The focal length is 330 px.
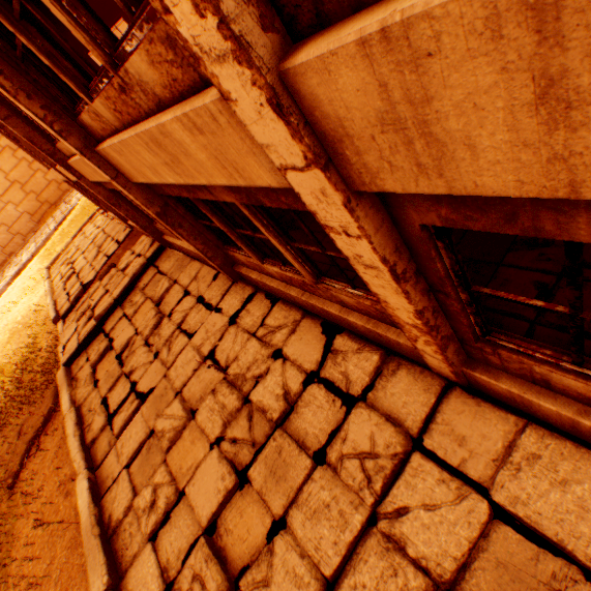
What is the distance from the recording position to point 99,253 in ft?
52.2

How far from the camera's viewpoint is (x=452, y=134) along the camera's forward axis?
44.6 inches

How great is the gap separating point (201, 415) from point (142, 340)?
3.94 meters

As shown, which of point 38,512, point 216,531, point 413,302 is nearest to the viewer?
point 413,302

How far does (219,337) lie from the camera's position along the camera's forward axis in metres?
6.56

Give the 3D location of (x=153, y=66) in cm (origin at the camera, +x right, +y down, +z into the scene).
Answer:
(-93, -149, 220)

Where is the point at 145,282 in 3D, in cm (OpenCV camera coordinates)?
(-478, -41, 1047)

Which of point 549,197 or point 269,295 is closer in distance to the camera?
point 549,197

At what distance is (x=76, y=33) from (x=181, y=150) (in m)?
1.01

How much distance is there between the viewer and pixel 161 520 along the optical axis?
191 inches

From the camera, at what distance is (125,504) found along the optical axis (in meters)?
5.47

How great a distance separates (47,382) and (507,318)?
13.4 metres

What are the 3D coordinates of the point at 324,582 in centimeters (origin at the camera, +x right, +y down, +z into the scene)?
(29, 291, 327)

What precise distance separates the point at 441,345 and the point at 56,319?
634 inches

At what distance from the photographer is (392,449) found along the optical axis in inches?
140

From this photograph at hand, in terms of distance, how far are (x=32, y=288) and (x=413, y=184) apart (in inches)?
1027

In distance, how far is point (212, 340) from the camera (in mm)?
6649

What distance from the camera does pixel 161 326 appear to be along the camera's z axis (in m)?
8.19

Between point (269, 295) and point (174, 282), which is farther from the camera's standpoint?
point (174, 282)

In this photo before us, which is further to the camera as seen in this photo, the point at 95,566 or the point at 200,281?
the point at 200,281

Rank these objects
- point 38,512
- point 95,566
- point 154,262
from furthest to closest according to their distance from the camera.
point 154,262
point 38,512
point 95,566

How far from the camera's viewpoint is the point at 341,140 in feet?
4.91

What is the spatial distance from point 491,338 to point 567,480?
50.8 inches
